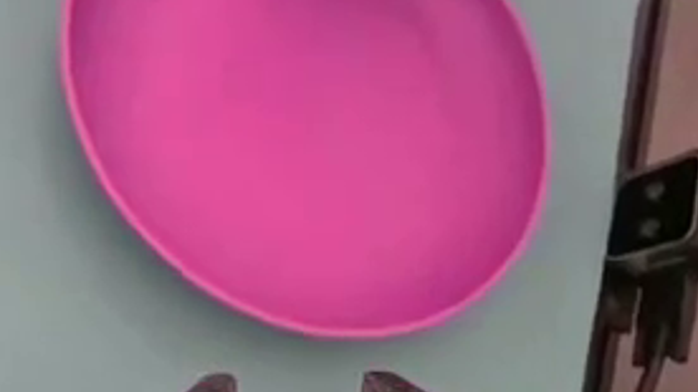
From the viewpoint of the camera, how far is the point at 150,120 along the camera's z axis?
0.929 feet

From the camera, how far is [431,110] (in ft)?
1.13

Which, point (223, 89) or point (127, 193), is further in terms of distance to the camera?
point (223, 89)

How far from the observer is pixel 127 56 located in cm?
28.5

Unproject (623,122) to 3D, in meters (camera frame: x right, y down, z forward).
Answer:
(0.123, -0.032, 0.403)

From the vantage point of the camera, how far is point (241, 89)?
0.31 meters

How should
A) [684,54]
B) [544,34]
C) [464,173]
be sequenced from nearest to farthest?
[464,173], [544,34], [684,54]

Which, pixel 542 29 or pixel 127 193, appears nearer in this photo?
pixel 127 193

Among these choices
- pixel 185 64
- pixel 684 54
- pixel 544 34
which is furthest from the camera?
pixel 684 54

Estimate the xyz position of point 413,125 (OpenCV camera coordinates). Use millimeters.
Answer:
(24, -28, 339)

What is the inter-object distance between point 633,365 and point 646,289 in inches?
1.25

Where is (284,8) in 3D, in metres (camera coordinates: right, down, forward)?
(-0.027, -0.073, 0.329)

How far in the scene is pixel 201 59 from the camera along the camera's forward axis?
303mm

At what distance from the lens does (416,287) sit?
0.997 feet

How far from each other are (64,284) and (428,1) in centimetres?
19.6

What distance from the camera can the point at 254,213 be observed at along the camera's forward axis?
0.955ft

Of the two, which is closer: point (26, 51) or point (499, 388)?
point (26, 51)

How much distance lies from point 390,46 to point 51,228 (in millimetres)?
159

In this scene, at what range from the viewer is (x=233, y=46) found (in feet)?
1.02

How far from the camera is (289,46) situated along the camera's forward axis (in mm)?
324

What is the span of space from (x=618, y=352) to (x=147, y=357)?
0.20 meters

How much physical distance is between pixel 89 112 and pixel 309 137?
0.288 feet

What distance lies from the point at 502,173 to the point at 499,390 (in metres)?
0.09
